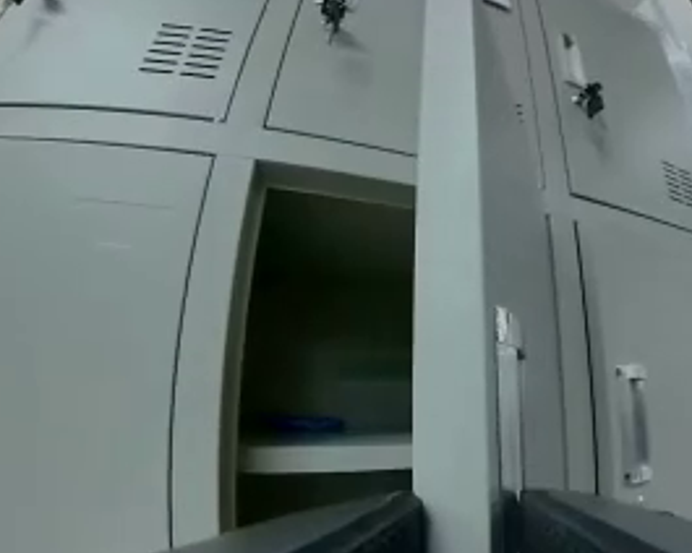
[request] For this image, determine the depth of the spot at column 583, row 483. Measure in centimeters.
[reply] ~25.5 centimeters.
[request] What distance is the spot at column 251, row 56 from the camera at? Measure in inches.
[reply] ~13.1 inches.
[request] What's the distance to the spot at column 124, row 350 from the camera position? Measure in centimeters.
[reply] ~24.9 centimeters.
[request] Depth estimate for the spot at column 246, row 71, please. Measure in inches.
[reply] ~12.9 inches.
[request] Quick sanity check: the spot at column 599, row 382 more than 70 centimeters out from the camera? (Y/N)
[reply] N.
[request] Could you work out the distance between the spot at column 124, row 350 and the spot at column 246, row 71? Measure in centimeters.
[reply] ~23.7 centimeters.
